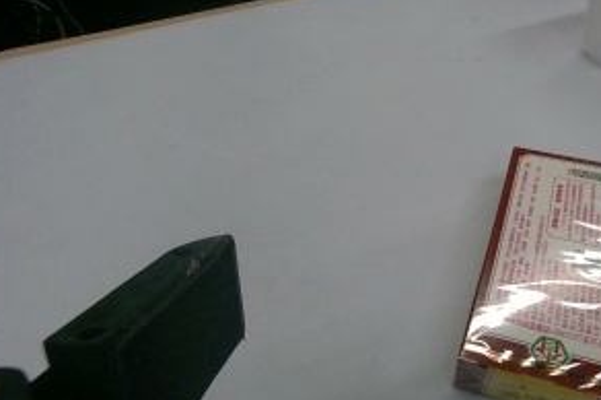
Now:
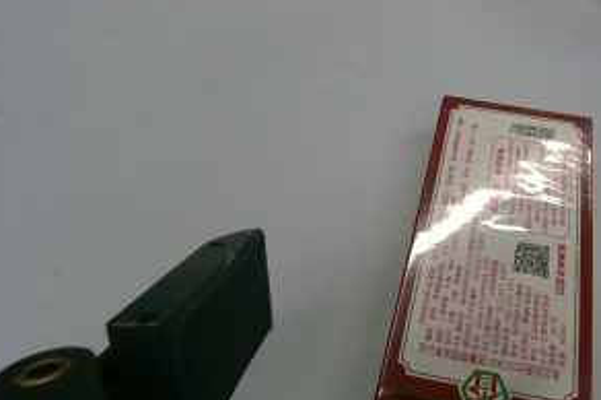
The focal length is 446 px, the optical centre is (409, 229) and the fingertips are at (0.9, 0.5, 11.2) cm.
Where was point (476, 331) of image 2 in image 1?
[542, 309]
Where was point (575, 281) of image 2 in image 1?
out of view
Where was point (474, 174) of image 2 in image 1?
[539, 201]
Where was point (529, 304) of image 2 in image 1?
[585, 293]
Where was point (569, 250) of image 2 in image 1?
out of view
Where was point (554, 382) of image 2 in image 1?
out of view
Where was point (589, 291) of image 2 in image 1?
out of view
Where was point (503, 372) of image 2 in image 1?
[564, 339]
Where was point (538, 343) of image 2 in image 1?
[592, 321]
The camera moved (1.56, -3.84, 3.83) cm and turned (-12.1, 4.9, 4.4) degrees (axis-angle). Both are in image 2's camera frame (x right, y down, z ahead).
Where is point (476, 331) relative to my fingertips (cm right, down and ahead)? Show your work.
In image 1: (542, 309)
Lens distortion: small
Corrected for the turn = (542, 309) rotated by (12.1, -4.9, -4.4) degrees = (502, 205)
Shift in y = 205 - 331 = -126 px
Pixels from centre = 205 - 229 = -24 px
Depth = (focal length * move down - pixels from centre * move ahead) / shift = (446 * (-3.84) - (-24) * 3.83) / (-126) = (-1712.64 - (-91.92)) / (-126) = -1620.72 / (-126) = 12.9 cm
Right of the camera = (x - centre x) * depth / focal length = (476 - 409) * 12.9 / 446 = 1.9 cm
Down from the camera = (y - centre y) * depth / focal length = (331 - 229) * 12.9 / 446 = 3.0 cm
Offset = (right, down, depth) - fingertips = (1.9, 3.0, 12.9) - (0.9, 0.5, 11.2) = (1.0, 2.5, 1.7) cm
Between the fingers? no
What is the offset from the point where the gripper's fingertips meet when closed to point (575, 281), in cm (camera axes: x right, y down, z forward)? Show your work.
In image 1: out of view, so can't triangulate
Depth by eye: about 13.5 cm
Right of the camera = (x - centre x) * depth / focal length = (575 - 409) * 13.5 / 446 = 5.0 cm
Down from the camera = (y - centre y) * depth / focal length = (281 - 229) * 13.5 / 446 = 1.6 cm
Offset = (right, down, depth) - fingertips = (5.0, 1.6, 13.5) - (0.9, 0.5, 11.2) = (4.1, 1.1, 2.3) cm
Between the fingers? no
